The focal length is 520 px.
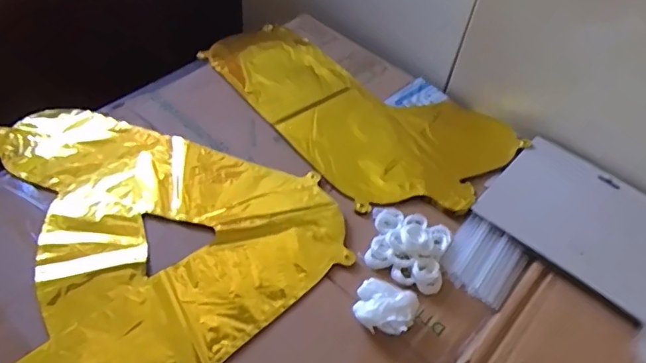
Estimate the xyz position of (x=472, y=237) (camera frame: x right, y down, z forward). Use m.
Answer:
(0.155, 0.058, 0.537)

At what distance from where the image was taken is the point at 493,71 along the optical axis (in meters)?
0.654

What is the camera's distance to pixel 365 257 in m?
0.512

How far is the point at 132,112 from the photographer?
0.630 meters

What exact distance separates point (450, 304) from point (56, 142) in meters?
0.459

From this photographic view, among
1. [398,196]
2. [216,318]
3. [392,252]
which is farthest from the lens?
[398,196]

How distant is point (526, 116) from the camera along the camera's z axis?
2.195 feet

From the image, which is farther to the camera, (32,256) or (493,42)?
(493,42)

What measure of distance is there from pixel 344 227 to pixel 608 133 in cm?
36.5

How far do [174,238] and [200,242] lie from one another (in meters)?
0.025

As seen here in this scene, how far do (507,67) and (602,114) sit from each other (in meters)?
0.129

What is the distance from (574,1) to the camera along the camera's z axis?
584mm

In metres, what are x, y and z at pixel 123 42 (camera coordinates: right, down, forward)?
(-0.387, -0.271, 1.005)

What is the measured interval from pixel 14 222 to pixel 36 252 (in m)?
0.051

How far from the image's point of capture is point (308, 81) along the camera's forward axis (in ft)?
2.236

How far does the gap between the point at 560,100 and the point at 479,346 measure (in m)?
0.343

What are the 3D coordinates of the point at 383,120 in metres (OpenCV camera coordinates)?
(0.075, -0.077, 0.650)

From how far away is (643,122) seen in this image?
2.032 ft

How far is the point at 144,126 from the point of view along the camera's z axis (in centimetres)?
62.5

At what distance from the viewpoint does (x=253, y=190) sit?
556mm

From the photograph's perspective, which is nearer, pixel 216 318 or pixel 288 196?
pixel 216 318

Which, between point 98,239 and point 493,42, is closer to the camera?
point 98,239

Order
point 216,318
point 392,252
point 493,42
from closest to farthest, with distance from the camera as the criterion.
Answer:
point 216,318 → point 392,252 → point 493,42
